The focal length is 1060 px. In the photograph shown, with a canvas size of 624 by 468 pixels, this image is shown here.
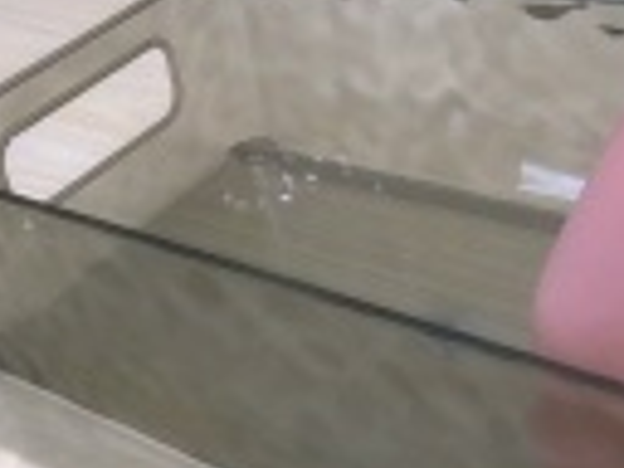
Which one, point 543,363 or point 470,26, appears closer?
point 543,363

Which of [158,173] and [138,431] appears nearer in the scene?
[138,431]

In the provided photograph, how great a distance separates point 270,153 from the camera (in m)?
0.414

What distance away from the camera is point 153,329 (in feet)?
0.847

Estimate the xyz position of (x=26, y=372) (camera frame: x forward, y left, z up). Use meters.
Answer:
(0.320, 0.088, -0.043)

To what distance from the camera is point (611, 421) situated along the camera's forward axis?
0.185 meters

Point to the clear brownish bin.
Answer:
[304,363]

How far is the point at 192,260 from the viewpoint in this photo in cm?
23.0

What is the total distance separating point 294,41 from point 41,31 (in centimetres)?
22.6

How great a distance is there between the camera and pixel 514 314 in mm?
320

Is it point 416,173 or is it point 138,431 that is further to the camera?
point 416,173

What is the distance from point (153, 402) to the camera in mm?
280

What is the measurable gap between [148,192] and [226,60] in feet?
0.190

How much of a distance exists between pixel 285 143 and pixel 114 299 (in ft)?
0.543

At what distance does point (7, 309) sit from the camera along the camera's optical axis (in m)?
0.300

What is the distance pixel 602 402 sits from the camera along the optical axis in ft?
0.603

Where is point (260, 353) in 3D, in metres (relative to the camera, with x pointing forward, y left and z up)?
(0.236, 0.012, -0.027)

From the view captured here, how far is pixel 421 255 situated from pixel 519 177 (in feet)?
0.150
